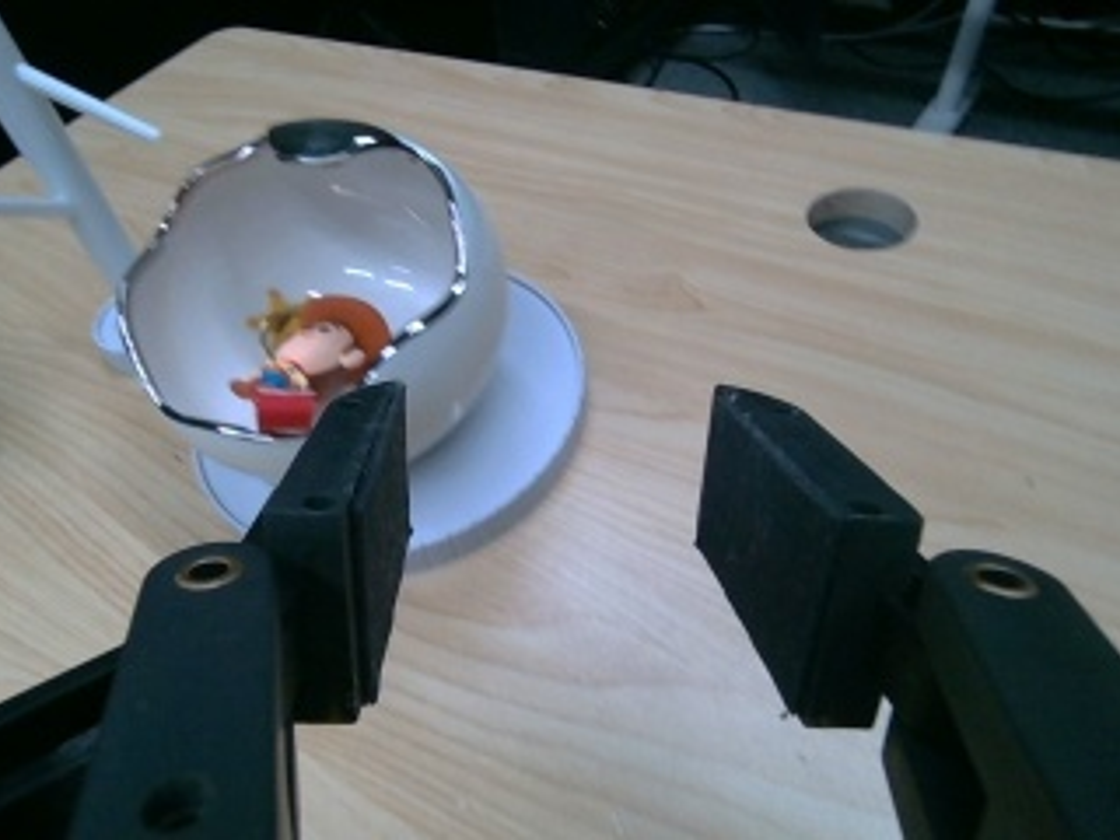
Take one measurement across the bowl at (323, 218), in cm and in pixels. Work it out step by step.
True size ~ 13.5 cm
Edges: (119, 325), (500, 267)
Apparent size = sqrt((500 - 119)**2 + (325 - 267)**2) = 385 px
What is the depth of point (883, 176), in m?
0.385
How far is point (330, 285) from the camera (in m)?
0.328
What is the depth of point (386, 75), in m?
0.540
